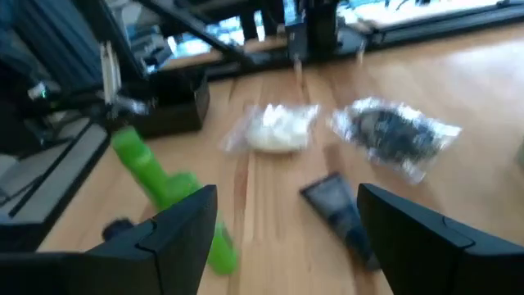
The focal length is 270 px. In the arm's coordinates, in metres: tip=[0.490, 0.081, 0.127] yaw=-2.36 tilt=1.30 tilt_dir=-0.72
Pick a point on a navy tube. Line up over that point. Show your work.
Navy tube: at (340, 208)
Spot straight below the gripper: below the image
Error right in the image ≈ 0.028 m
Error up in the image ≈ 0.072 m
Image right, in the arm's axes = (cos(yaw), sin(yaw)) = (cos(-2.36), sin(-2.36)) = (-0.710, -0.704)
Image up, in the arm's axes = (-sin(yaw), cos(yaw)) = (0.704, -0.710)
Move = error right × image right + error up × image up = 0.028 × (-0.710, -0.704) + 0.072 × (0.704, -0.710) = (0.031, -0.071) m
Target = tip + move = (0.490, 0.081) + (0.031, -0.071) = (0.521, 0.010) m
Length of the move = √(0.031² + (-0.071)²) = 0.077 m
Already lined up (within 0.02 m)? 0.077 ≥ 0.02, so no
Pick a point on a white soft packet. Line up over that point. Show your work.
White soft packet: at (278, 127)
Spot straight below the gripper: below the image
Error right in the image ≈ -0.017 m
Error up in the image ≈ 0.186 m
Image right, in the arm's axes = (cos(yaw), sin(yaw)) = (cos(-2.36), sin(-2.36)) = (-0.710, -0.704)
Image up, in the arm's axes = (-sin(yaw), cos(yaw)) = (0.704, -0.710)
Move = error right × image right + error up × image up = -0.017 × (-0.710, -0.704) + 0.186 × (0.704, -0.710) = (0.143, -0.120) m
Target = tip + move = (0.490, 0.081) + (0.143, -0.120) = (0.633, -0.039) m
Length of the move = √(0.143² + (-0.120)²) = 0.187 m
Already lined up (within 0.02 m)? 0.187 ≥ 0.02, so no
